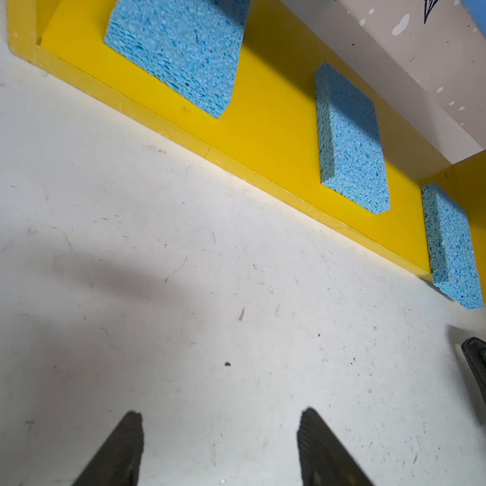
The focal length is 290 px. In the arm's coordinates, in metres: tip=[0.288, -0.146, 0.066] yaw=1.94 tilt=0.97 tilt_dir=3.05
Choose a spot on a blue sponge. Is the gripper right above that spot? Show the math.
Blue sponge: at (179, 38)
Going straight down, the gripper lands at: (155, 406)
Offset right in the picture ≈ -0.014 m (measured parallel to the ground, though from here the point appears right of the landing spot)
Offset up in the picture ≈ 0.186 m
Picture right, in the arm's axes = (cos(yaw), sin(yaw)) = (cos(1.94), sin(1.94)) = (-0.361, 0.933)
Picture up, in the arm's axes = (-sin(yaw), cos(yaw)) = (-0.933, -0.361)
Move = offset right × picture right + offset up × picture up = -0.014 × (-0.361, 0.933) + 0.186 × (-0.933, -0.361) = (-0.168, -0.080) m
Goal = tip + move = (0.288, -0.146) + (-0.168, -0.080) = (0.120, -0.226) m
Distance to move = √((-0.168)² + (-0.080)²) = 0.186 m
Lined up (within 0.02 m)? 0.186 ≥ 0.02, so no
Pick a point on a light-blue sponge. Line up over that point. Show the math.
Light-blue sponge: at (445, 220)
Going straight down, the gripper lands at: (155, 406)
Offset right in the picture ≈ 0.310 m
Offset up in the picture ≈ 0.162 m
Picture right, in the arm's axes = (cos(yaw), sin(yaw)) = (cos(1.94), sin(1.94)) = (-0.361, 0.933)
Picture up, in the arm's axes = (-sin(yaw), cos(yaw)) = (-0.933, -0.361)
Move = offset right × picture right + offset up × picture up = 0.310 × (-0.361, 0.933) + 0.162 × (-0.933, -0.361) = (-0.263, 0.231) m
Goal = tip + move = (0.288, -0.146) + (-0.263, 0.231) = (0.025, 0.085) m
Distance to move = √((-0.263)² + 0.231²) = 0.350 m
Lined up before moving (within 0.02 m)? 0.350 ≥ 0.02, so no
